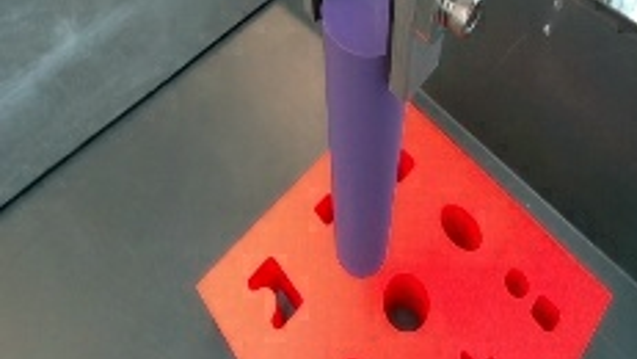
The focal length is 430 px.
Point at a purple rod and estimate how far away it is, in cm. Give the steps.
Pixel: (365, 114)
Edges: (328, 122), (399, 118)
Apparent size = √((399 − 328)² + (122 − 118)²) = 71 px
Actual size ≈ 2.8 cm
Distance from the camera = focal length × actual size ÷ apparent size = 430 × 2.8 ÷ 71 = 17.0 cm
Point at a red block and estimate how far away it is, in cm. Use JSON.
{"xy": [453, 357], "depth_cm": 30.6}
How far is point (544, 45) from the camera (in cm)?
37.2
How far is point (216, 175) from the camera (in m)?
0.447
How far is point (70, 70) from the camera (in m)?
0.466
